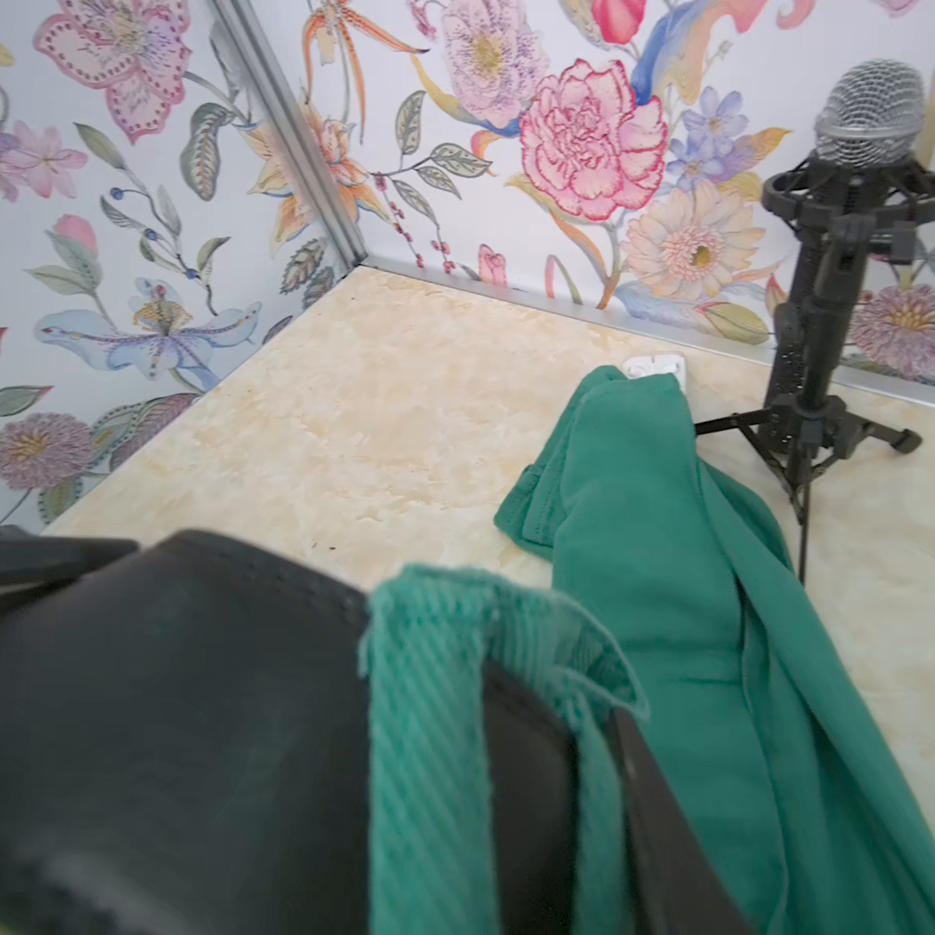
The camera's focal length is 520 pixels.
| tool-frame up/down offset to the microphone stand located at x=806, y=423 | 4.1 centimeters down |
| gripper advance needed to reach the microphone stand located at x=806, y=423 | 22.9 centimeters |
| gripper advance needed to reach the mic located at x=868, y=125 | 24.4 centimeters |
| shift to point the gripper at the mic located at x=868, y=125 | 16.6 centimeters to the right / 10.6 centimeters up |
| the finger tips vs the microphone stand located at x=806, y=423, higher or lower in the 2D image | lower |
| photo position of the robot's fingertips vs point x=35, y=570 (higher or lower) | lower |
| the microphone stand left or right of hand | right |
